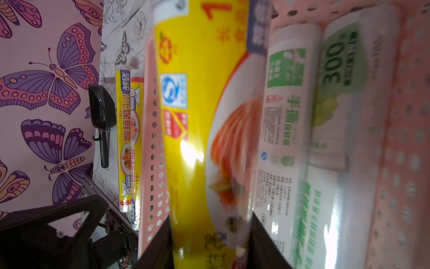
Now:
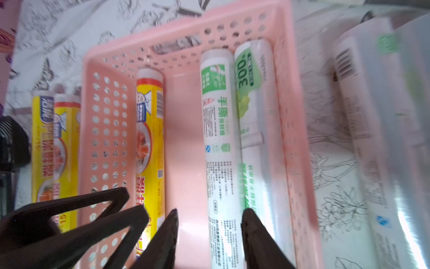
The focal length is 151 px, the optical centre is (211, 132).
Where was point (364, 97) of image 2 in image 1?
out of view
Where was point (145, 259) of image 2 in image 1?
on the gripper
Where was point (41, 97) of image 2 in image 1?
[121, 71]
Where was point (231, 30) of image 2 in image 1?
out of view
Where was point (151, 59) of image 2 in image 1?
hidden
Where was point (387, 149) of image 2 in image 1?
out of view
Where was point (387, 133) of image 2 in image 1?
out of view
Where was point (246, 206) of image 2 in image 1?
[301, 233]
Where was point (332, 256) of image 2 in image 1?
out of view
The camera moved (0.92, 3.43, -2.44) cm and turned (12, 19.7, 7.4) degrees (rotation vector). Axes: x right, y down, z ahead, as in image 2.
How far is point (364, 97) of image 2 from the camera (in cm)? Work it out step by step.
Same point in image 1: out of view, so can't triangulate
Depth ≈ 15.2 cm
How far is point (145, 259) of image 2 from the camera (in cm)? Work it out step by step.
Same point in image 1: it moves with the camera, so can't triangulate
Depth ≈ 6.0 cm
